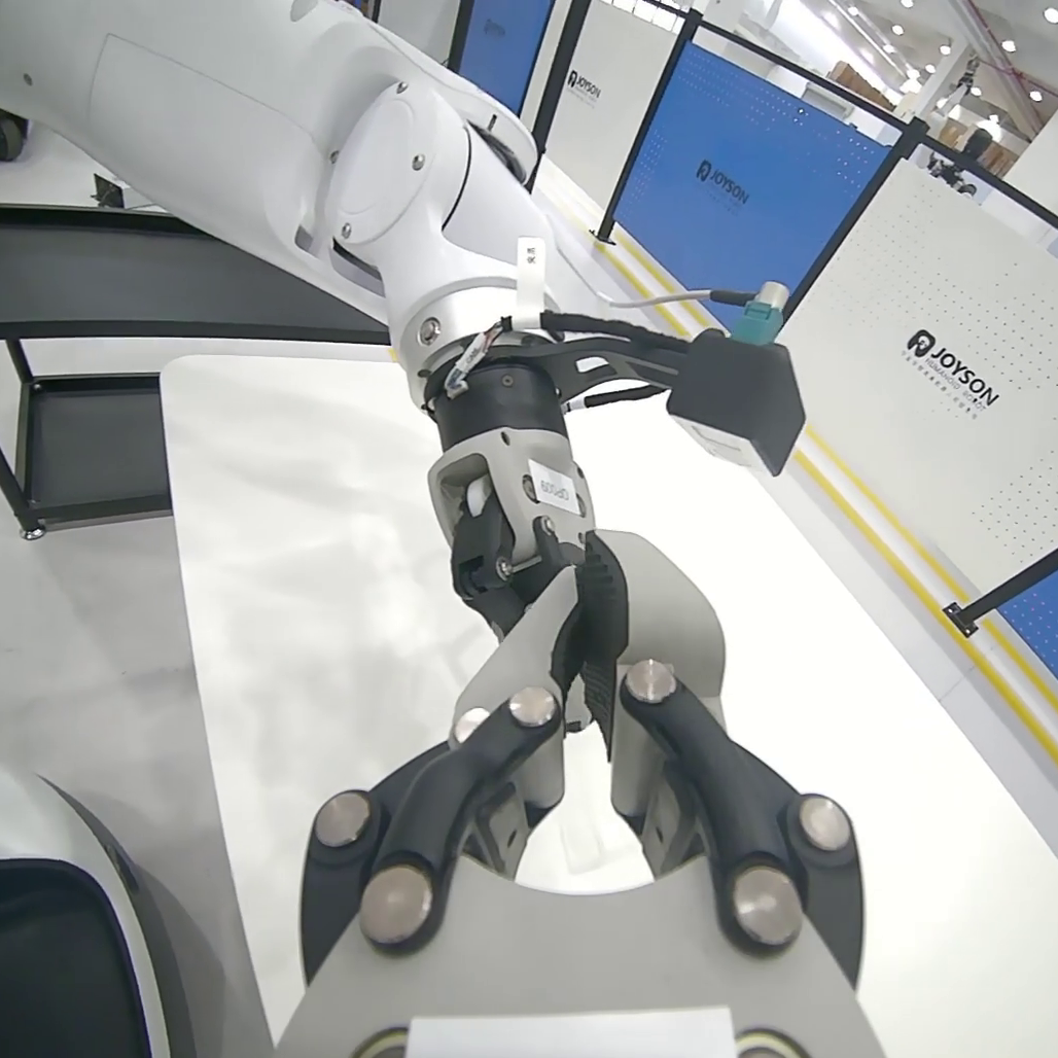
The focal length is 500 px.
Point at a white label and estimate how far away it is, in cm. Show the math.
Location: (634, 1047)
Opposite edges: (407, 1047), (735, 1047)
Size in the image = 735 − 407 = 328 px
True size ≈ 3.2 cm
Depth = focal length × true size ÷ size in the image = 500 × 3.2 ÷ 328 = 4.9 cm
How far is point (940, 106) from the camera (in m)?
3.977
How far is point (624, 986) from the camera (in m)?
0.052
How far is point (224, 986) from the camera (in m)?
0.573
